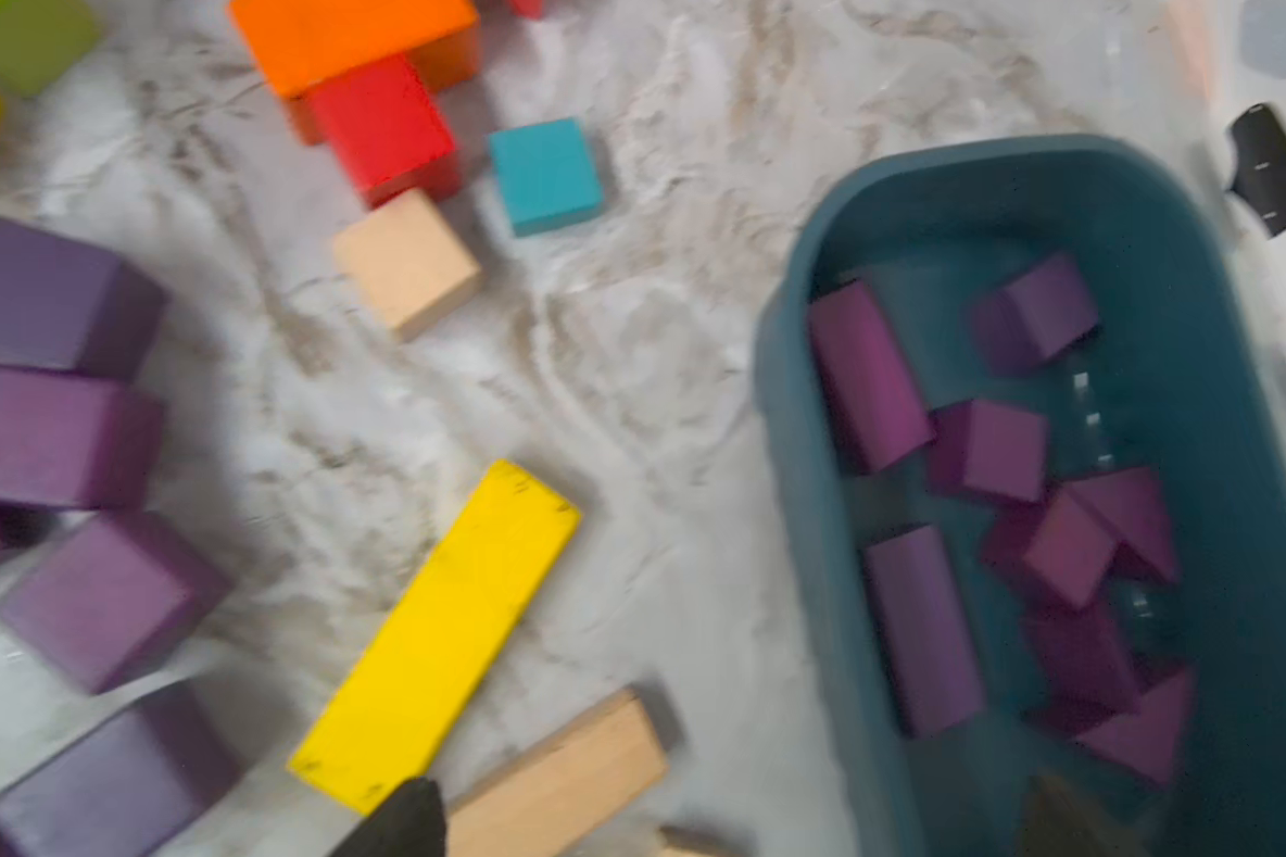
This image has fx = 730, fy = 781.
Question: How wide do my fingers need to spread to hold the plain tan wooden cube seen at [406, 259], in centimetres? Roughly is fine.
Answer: Looks like 3 centimetres.

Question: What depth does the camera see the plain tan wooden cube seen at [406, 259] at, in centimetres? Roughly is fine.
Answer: Its depth is about 21 centimetres.

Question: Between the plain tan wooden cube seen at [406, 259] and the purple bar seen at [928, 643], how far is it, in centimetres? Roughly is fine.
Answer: They're about 20 centimetres apart.

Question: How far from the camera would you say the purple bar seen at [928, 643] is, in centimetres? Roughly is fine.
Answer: I'd say 24 centimetres.

